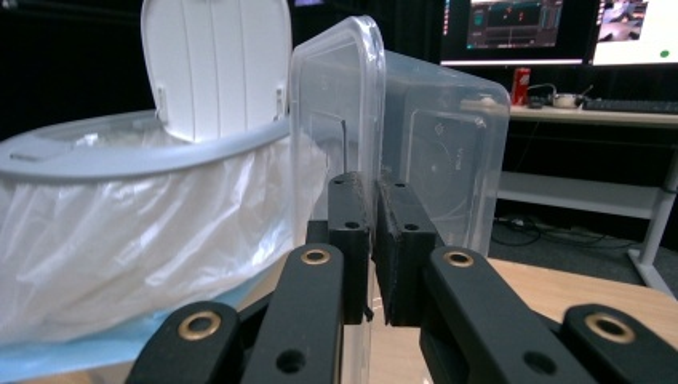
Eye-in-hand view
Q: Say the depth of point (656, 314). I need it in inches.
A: 16 inches
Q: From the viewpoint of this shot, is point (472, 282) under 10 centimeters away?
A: Yes
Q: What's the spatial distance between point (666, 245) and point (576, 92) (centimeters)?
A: 90 centimeters
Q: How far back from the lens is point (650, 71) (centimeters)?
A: 146 centimeters
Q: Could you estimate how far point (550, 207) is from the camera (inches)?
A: 75 inches
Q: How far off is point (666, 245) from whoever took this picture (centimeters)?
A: 171 centimeters
